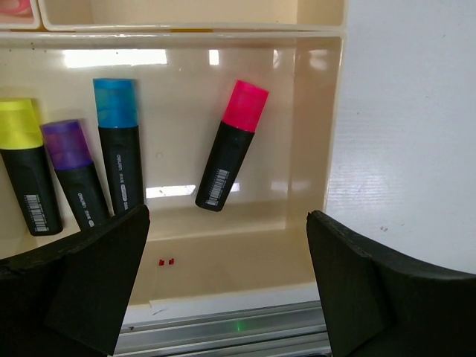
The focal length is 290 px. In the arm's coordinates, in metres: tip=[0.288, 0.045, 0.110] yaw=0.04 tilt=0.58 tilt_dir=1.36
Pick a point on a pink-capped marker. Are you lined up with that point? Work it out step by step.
Pink-capped marker: at (231, 146)
Where the gripper would land: (213, 168)
Offset right in the picture ≈ 0.014 m
Offset up in the picture ≈ 0.017 m
Picture right, in the arm's axes = (cos(yaw), sin(yaw)) = (cos(0.04), sin(0.04)) = (0.999, 0.040)
Picture up, in the arm's axes = (-sin(yaw), cos(yaw)) = (-0.040, 0.999)
Move = offset right × picture right + offset up × picture up = 0.014 × (0.999, 0.040) + 0.017 × (-0.040, 0.999) = (0.013, 0.018) m
Goal = tip + move = (0.288, 0.045) + (0.013, 0.018) = (0.301, 0.063) m
Length of the move = √(0.013² + 0.018²) = 0.022 m
Lined up (within 0.02 m)? 0.022 ≥ 0.02, so no
